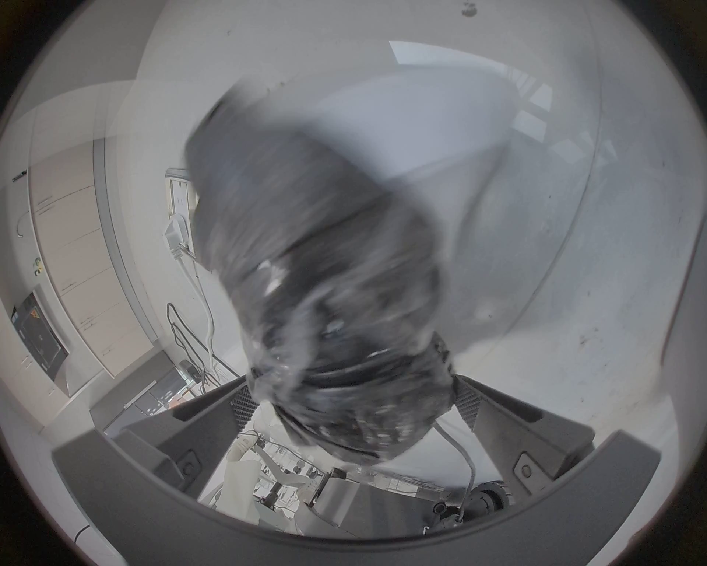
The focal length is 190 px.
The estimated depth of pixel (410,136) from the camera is 71 millimeters.
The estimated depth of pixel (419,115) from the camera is 64 millimeters.
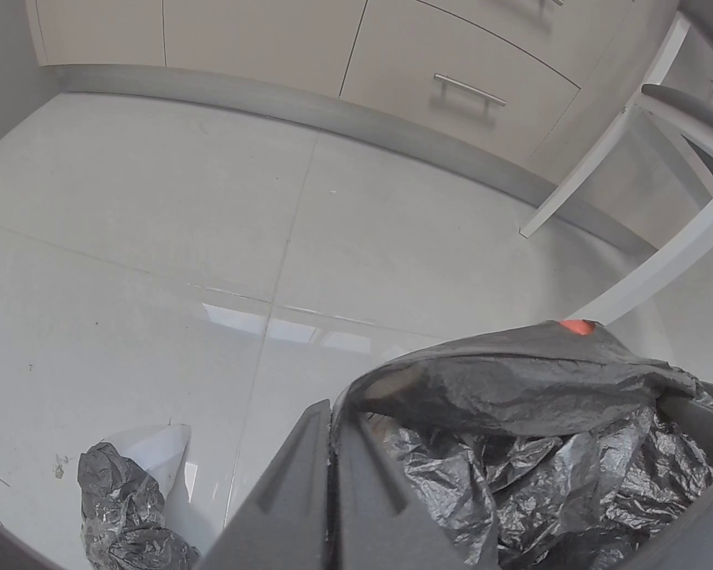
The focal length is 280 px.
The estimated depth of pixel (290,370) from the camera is 323 millimeters.
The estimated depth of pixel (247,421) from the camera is 279 millimeters.
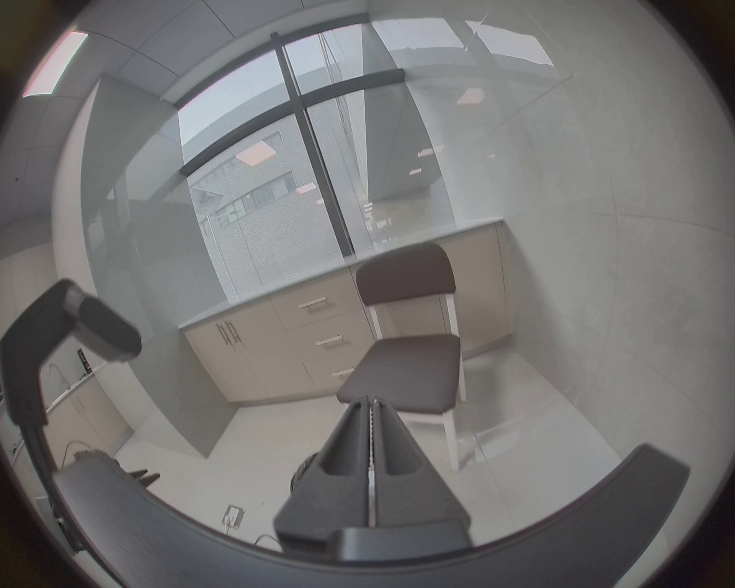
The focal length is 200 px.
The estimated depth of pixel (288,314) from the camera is 992 millimeters.
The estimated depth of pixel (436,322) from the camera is 1004 millimeters.
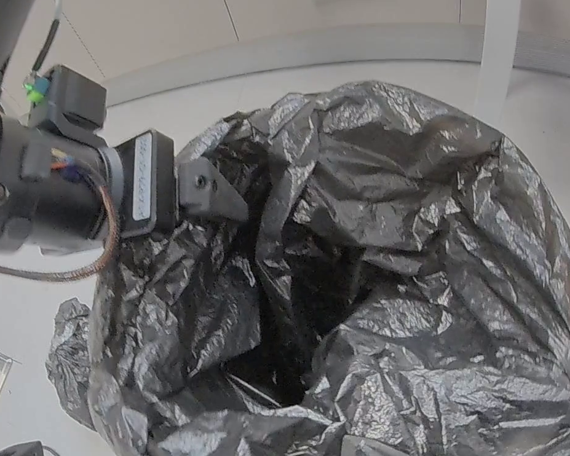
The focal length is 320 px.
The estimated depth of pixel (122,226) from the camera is 137 millimeters.
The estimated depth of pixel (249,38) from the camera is 664 millimeters.
